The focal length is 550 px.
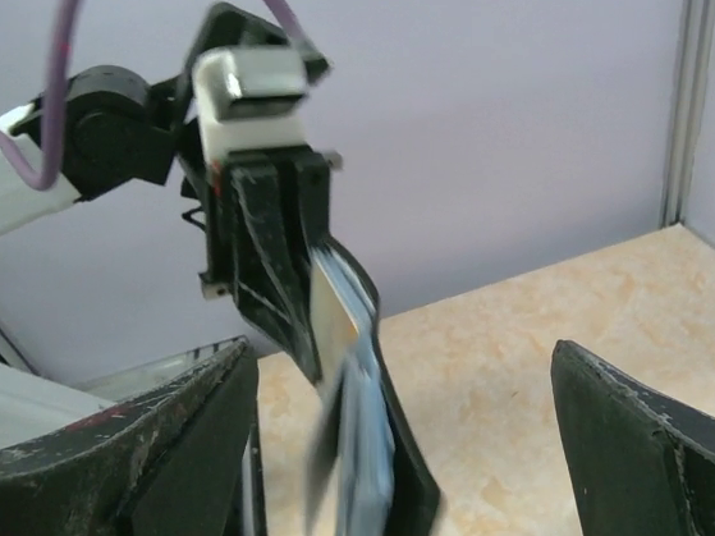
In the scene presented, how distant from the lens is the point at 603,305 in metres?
0.743

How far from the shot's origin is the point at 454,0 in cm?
66.2

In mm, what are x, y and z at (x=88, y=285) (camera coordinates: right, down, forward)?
(-357, 24, 782)

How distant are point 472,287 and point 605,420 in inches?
31.90

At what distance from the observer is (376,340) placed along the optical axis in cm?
23.4

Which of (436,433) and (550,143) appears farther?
(550,143)

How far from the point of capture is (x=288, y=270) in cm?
31.1

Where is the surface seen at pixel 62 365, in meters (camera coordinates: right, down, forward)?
(-0.422, 0.141, 0.843)

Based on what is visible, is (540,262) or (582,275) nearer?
(582,275)

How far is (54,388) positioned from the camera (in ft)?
1.602

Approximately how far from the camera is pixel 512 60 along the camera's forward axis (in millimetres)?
712

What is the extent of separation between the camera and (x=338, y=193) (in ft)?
2.527

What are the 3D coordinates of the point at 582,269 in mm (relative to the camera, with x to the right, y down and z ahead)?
(344, 2, 812)

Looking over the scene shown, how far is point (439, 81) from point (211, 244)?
483 mm

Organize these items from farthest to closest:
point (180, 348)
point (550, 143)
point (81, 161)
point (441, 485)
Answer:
point (180, 348), point (550, 143), point (441, 485), point (81, 161)

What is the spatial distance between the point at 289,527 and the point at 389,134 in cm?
49.0

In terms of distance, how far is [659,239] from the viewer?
82.3cm

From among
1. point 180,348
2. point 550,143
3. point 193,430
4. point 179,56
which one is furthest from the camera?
point 180,348

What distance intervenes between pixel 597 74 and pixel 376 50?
0.318 metres

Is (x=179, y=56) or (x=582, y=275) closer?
(x=179, y=56)

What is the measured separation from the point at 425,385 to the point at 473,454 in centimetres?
12.3

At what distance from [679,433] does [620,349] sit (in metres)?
0.664

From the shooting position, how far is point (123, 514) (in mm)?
83
